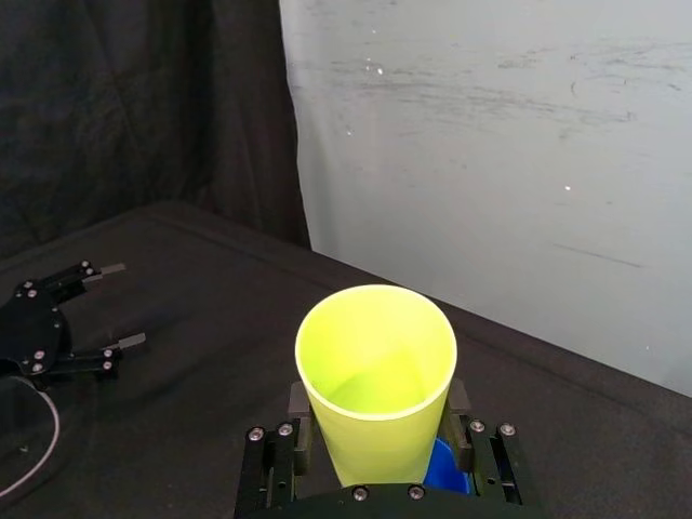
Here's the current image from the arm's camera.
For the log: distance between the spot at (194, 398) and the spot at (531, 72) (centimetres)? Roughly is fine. 54
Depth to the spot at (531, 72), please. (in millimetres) 539
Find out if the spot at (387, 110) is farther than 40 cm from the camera Yep.
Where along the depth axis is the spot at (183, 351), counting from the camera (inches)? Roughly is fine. 17
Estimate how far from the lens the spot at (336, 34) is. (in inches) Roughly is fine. 28
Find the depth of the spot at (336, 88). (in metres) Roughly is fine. 0.77
